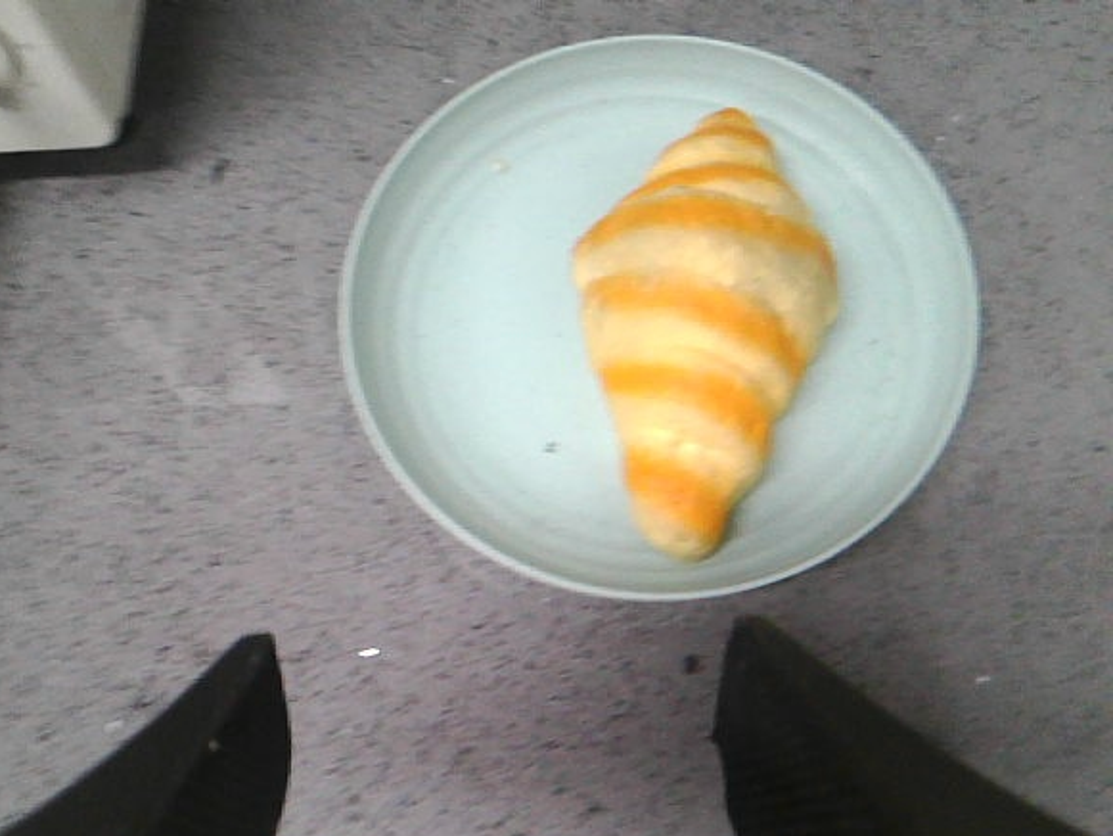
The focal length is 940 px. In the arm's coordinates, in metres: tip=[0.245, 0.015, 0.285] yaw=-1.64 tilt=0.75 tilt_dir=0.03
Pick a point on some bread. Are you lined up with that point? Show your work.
Bread: pixel (705, 273)
Going straight down, the gripper lands at: (569, 767)
Offset right in the picture: about 0.050 m
Offset up in the picture: about 0.133 m
Picture right, in the arm's axes = (cos(yaw), sin(yaw)) = (cos(-1.64), sin(-1.64)) = (-0.069, -0.998)
Picture up, in the arm's axes = (-sin(yaw), cos(yaw)) = (0.998, -0.069)
Move = offset right * picture right + offset up * picture up = 0.050 * (-0.069, -0.998) + 0.133 * (0.998, -0.069) = (0.129, -0.059) m
New position = tip + move = (0.245, 0.015) + (0.129, -0.059) = (0.374, -0.044) m
Length of the move = sqrt(0.129^2 + (-0.059)^2) = 0.142 m
Lined up (within 0.02 m)? 0.142 >= 0.02, so no
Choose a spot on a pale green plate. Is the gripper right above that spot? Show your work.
Pale green plate: pixel (476, 394)
Going straight down, the gripper lands at: (569, 767)
Offset right in the picture: about -0.024 m
Offset up in the picture: about 0.119 m
Picture right, in the arm's axes = (cos(yaw), sin(yaw)) = (cos(-1.64), sin(-1.64)) = (-0.069, -0.998)
Picture up, in the arm's axes = (-sin(yaw), cos(yaw)) = (0.998, -0.069)
Move = offset right * picture right + offset up * picture up = -0.024 * (-0.069, -0.998) + 0.119 * (0.998, -0.069) = (0.120, 0.016) m
New position = tip + move = (0.245, 0.015) + (0.120, 0.016) = (0.365, 0.031) m
Length of the move = sqrt(0.120^2 + 0.016^2) = 0.121 m
Lined up (within 0.02 m)? 0.121 >= 0.02, so no
